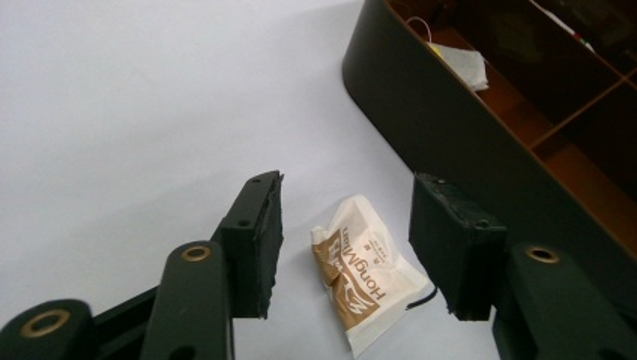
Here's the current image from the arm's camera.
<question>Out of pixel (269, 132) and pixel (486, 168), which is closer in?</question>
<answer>pixel (486, 168)</answer>
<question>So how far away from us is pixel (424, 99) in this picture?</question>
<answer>15.9 centimeters</answer>
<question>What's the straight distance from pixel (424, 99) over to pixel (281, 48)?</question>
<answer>10.4 centimeters</answer>
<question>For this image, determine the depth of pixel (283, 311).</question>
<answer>14.1 centimeters</answer>
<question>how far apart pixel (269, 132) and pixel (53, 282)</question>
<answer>11.6 centimeters</answer>
